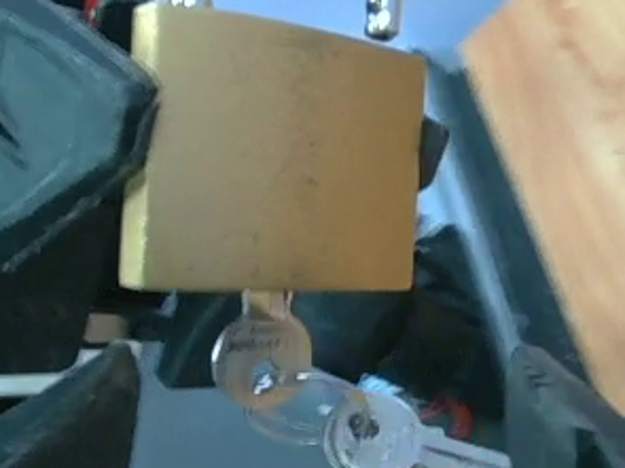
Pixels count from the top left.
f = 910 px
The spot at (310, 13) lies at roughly 29.7 inches from the camera.
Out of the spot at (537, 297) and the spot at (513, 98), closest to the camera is the spot at (537, 297).
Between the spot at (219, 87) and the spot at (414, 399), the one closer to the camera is the spot at (219, 87).
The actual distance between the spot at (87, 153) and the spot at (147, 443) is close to 29.0 inches.
